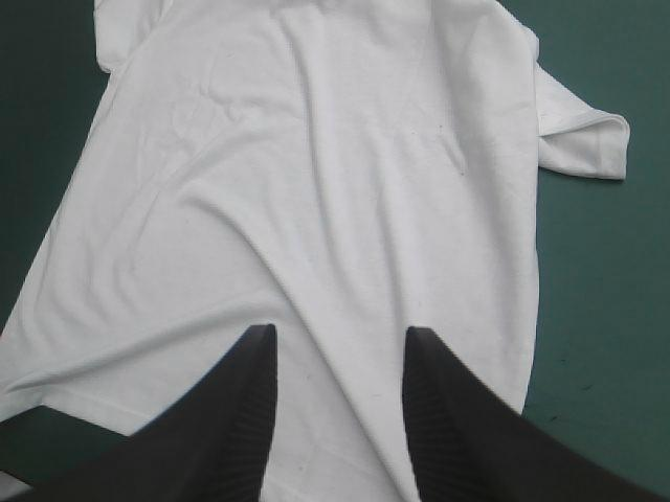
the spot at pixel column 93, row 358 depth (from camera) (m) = 0.47
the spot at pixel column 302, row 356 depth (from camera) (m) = 0.42
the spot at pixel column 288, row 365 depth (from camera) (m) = 0.42
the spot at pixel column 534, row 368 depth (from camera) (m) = 0.38
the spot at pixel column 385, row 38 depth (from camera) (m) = 0.52
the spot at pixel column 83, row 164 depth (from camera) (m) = 0.57
